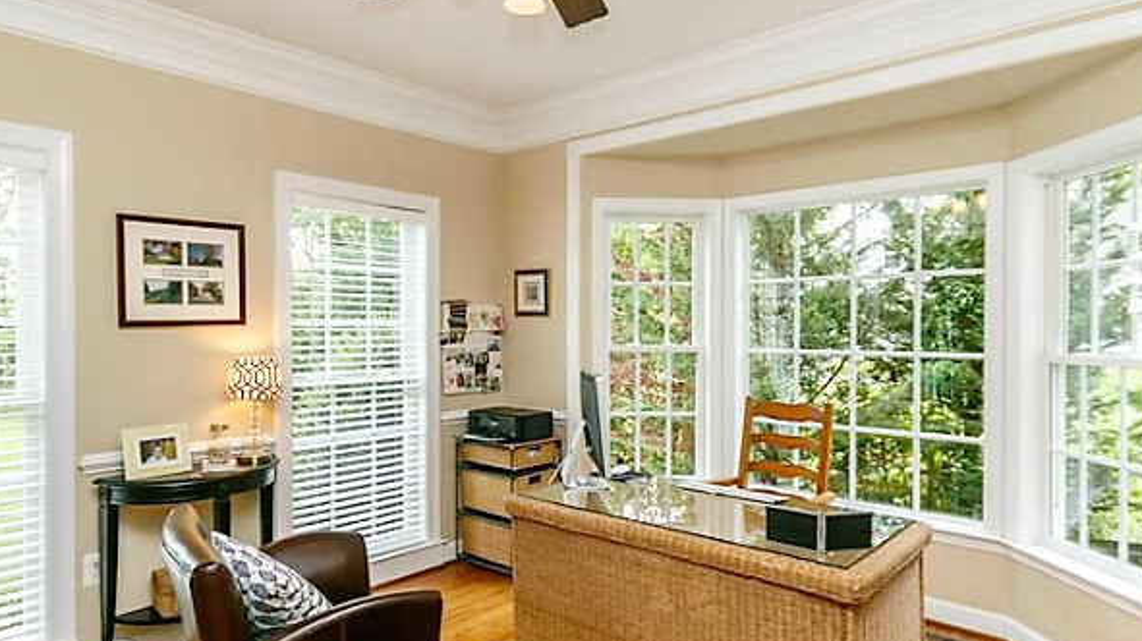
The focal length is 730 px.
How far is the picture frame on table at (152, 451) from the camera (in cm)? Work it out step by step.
Opposite edges: (121, 451), (189, 451)
Physical span ~ 28.9 cm
Span in pixels = 189 - 121 = 68 px
Depth = focal length * physical span / span in pixels = 730 * 28.9 / 68 = 310.2 cm
